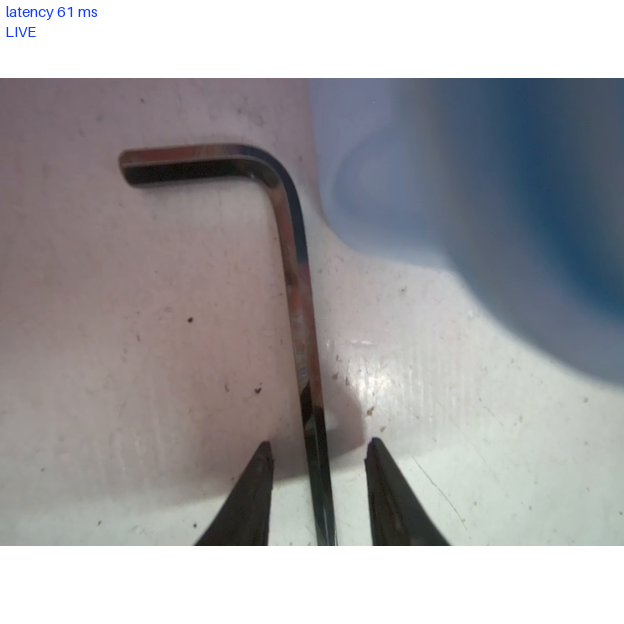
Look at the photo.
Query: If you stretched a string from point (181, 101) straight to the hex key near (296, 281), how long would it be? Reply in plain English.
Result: The real-world distance between point (181, 101) and the hex key near (296, 281) is approximately 5.5 centimeters.
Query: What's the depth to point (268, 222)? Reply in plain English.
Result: The photo places point (268, 222) at a depth of 8.1 centimeters.
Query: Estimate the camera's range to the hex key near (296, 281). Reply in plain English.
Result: The camera depth at the hex key near (296, 281) is 8.4 centimeters.
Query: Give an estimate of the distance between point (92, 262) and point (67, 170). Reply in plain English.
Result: The Euclidean distance from point (92, 262) to point (67, 170) measures 2.3 centimeters.
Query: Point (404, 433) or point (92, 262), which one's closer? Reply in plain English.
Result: For point (92, 262) versus point (404, 433), closer to the camera is point (92, 262).
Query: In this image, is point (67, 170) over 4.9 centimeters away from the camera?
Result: Yep
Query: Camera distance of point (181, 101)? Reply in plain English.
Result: Measured from the camera, point (181, 101) is 7.1 centimeters away.
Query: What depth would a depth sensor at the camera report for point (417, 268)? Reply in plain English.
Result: Point (417, 268) appears at a camera distance of 9.1 centimeters.
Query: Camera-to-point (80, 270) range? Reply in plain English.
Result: Point (80, 270) sits 7.7 centimeters from the camera.
